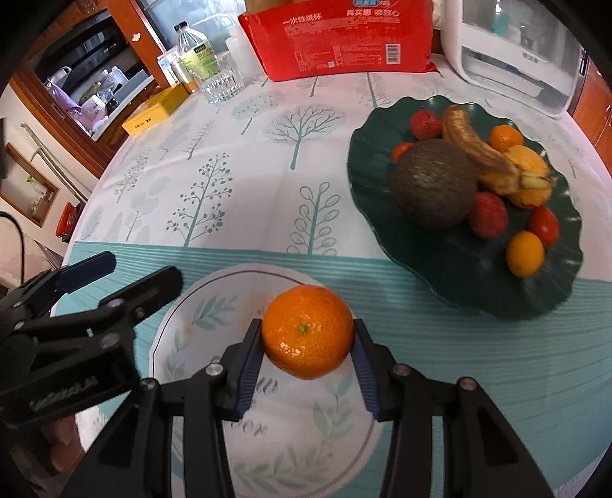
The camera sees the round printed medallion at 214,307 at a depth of 18.0 cm.
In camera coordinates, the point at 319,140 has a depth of 22.5 cm.
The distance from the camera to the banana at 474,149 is 12.8 cm.
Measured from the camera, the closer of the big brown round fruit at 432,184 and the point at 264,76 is the big brown round fruit at 432,184.
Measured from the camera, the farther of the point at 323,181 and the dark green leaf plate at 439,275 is the point at 323,181.
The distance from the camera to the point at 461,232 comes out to 14.8 cm.
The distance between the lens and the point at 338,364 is 10.3 cm.
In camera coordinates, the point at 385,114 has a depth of 18.9 cm.
